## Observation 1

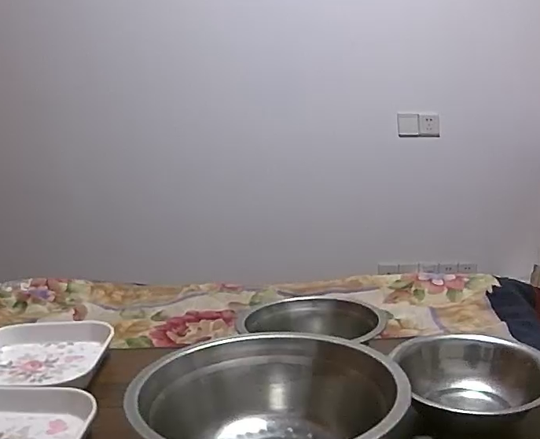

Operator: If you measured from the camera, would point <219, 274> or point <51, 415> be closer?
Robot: Point <51, 415>
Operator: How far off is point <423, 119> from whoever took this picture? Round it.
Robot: Around 7ft
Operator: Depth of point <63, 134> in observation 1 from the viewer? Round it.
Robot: Around 7ft
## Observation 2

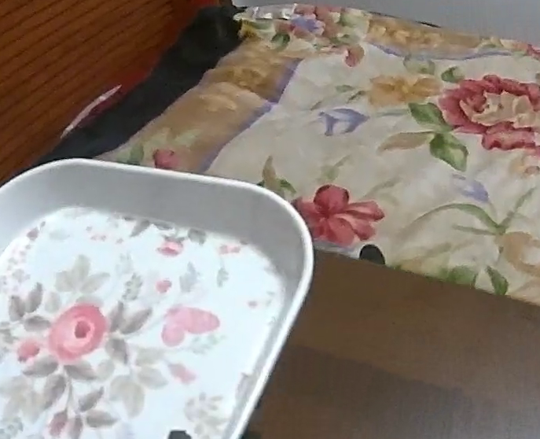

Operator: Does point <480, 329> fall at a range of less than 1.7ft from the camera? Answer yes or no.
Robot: Yes
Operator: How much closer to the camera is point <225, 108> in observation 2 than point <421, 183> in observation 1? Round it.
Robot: 4ft
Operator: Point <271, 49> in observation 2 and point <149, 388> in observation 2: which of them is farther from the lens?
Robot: Point <271, 49> in observation 2
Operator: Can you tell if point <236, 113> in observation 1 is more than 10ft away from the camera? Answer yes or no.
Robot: No
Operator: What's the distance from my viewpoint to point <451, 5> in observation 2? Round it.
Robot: Around 6ft
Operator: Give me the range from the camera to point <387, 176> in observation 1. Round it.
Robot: Around 7ft
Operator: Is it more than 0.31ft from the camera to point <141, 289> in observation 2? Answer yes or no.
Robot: Yes
